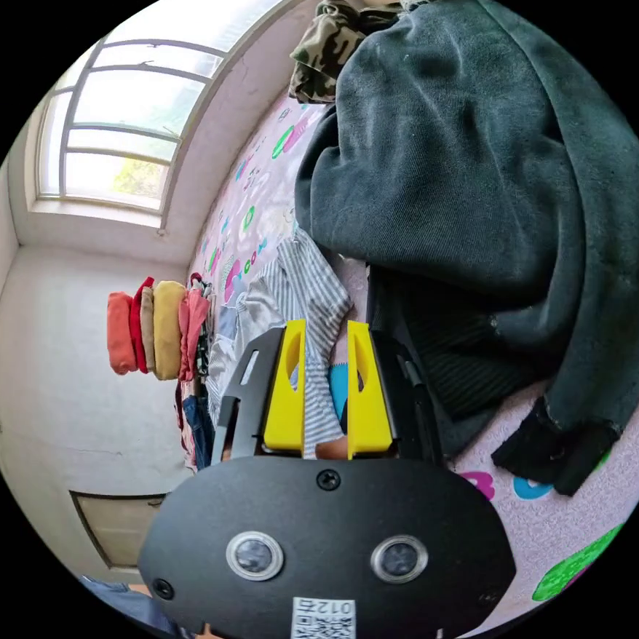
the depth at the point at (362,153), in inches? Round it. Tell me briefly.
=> Seen from the camera, the point at (362,153) lies at a depth of 8 in.
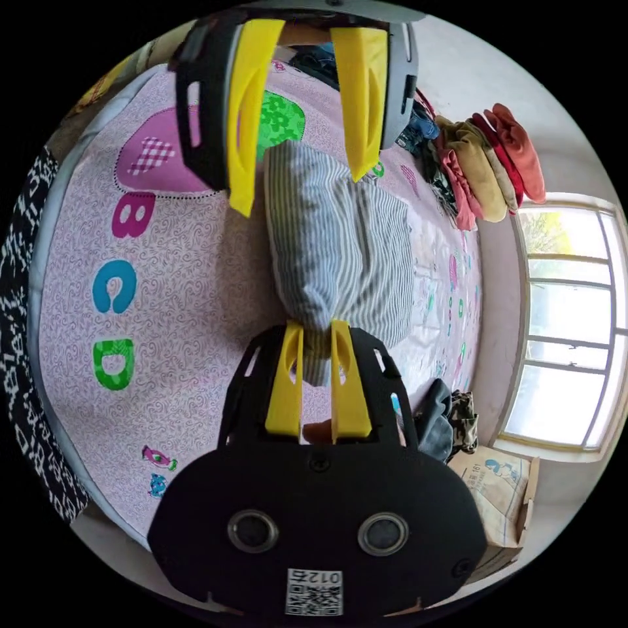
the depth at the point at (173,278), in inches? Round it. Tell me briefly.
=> Seen from the camera, the point at (173,278) lies at a depth of 5 in.
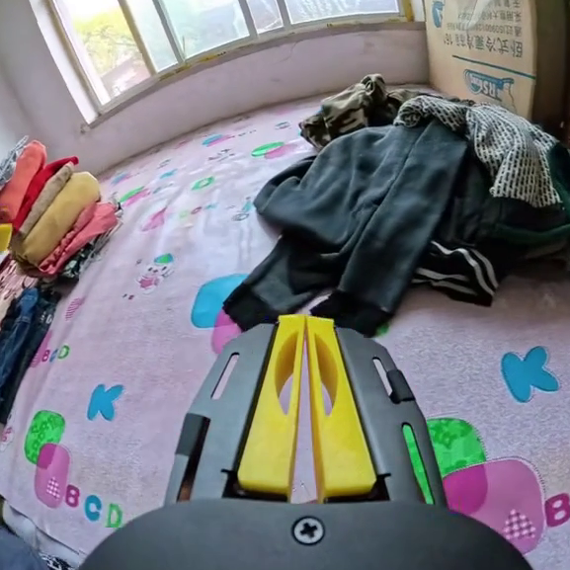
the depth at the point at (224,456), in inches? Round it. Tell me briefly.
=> Seen from the camera, the point at (224,456) lies at a depth of 2 in.
